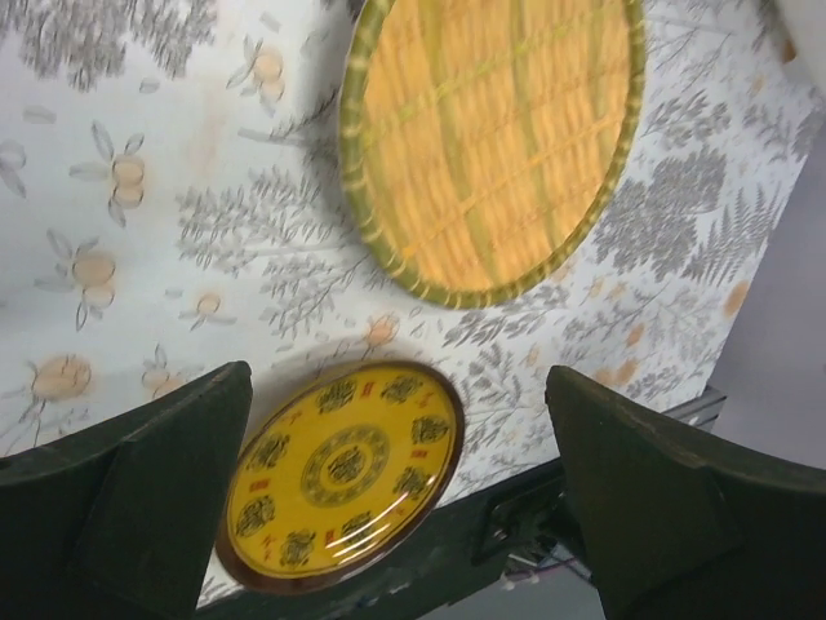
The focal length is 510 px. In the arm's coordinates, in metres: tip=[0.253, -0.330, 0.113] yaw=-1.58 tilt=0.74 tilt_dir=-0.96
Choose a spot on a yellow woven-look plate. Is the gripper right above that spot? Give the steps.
Yellow woven-look plate: at (492, 110)
Spot straight below the gripper: (271, 278)
Gap right in the image ≈ 0.108 m
Gap up in the image ≈ 0.062 m
Image right, in the arm's axes = (cos(yaw), sin(yaw)) = (cos(-1.58), sin(-1.58)) = (-0.009, -1.000)
Image up, in the arm's axes = (-sin(yaw), cos(yaw)) = (1.000, -0.009)
Move = gap right × image right + gap up × image up = 0.108 × (-0.009, -1.000) + 0.062 × (1.000, -0.009) = (0.061, -0.109) m
New position = tip + move = (0.253, -0.330) + (0.061, -0.109) = (0.314, -0.439) m
Length of the move = √(0.061² + (-0.109)²) = 0.125 m
Lined up (within 0.02 m)? 0.125 ≥ 0.02, so no
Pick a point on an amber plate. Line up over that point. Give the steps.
Amber plate: at (351, 464)
Spot straight below the gripper: (271, 278)
Gap right in the image ≈ 0.031 m
Gap up in the image ≈ -0.121 m
Image right, in the arm's axes = (cos(yaw), sin(yaw)) = (cos(-1.58), sin(-1.58)) = (-0.009, -1.000)
Image up, in the arm's axes = (-sin(yaw), cos(yaw)) = (1.000, -0.009)
Move = gap right × image right + gap up × image up = 0.031 × (-0.009, -1.000) + (-0.121) × (1.000, -0.009) = (-0.121, -0.030) m
New position = tip + move = (0.253, -0.330) + (-0.121, -0.030) = (0.132, -0.360) m
Length of the move = √((-0.121)² + (-0.030)²) = 0.125 m
Lined up to begin with (within 0.02 m)? 0.125 ≥ 0.02, so no
